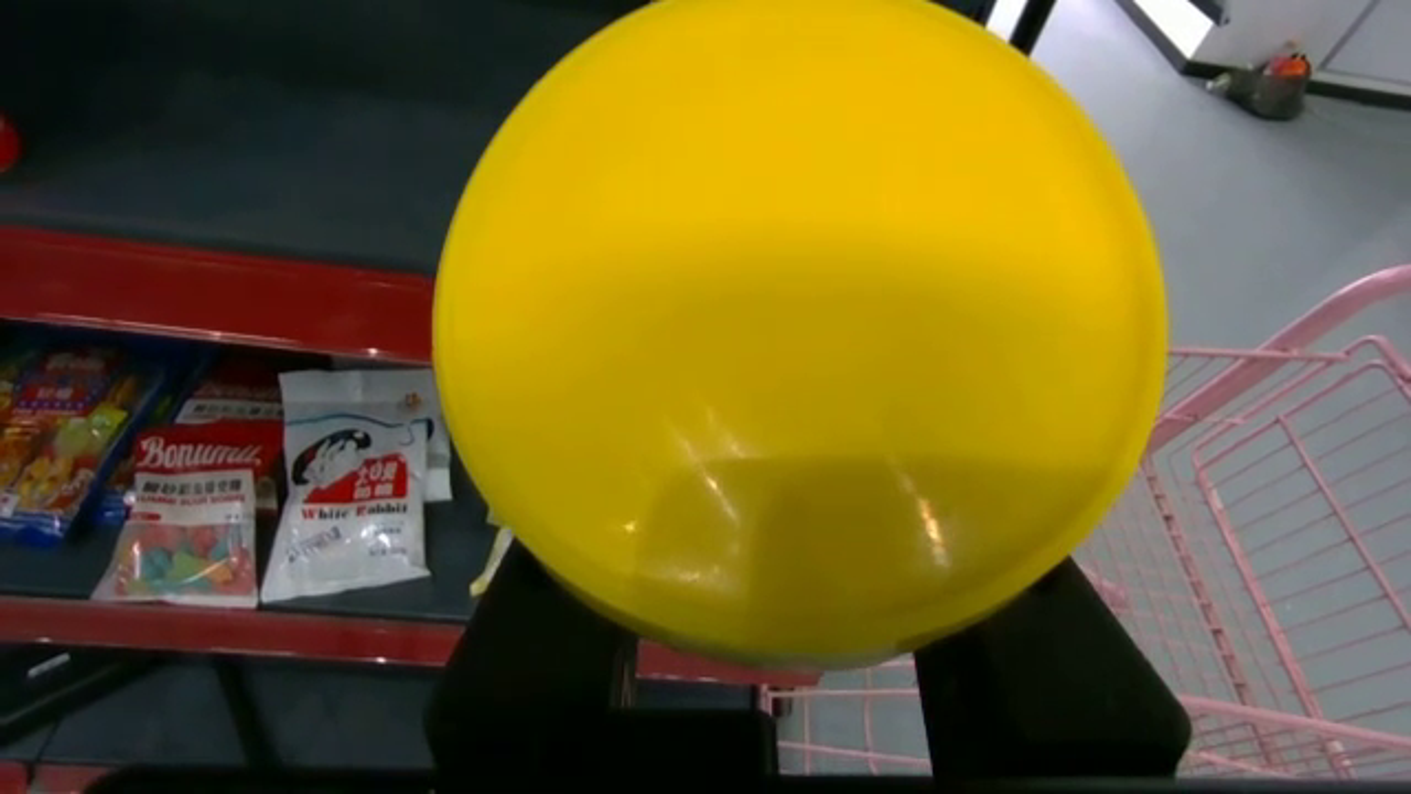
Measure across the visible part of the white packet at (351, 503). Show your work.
Actual size ≈ 17.5 cm
Opposite edges: (344, 590), (361, 406)
Size in the image = sqrt((361 - 344)^2 + (590 - 406)^2) = 185 px
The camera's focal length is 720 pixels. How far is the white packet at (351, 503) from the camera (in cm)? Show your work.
Distance = focal length * actual size / size in the image = 720 * 17.5 / 185 = 68.1 cm
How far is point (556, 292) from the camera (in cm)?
7.6
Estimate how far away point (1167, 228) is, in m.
2.337
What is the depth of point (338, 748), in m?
0.926
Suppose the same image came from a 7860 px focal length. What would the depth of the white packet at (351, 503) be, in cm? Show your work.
Distance = focal length * actual size / size in the image = 7860 * 17.5 / 185 = 743.5 cm
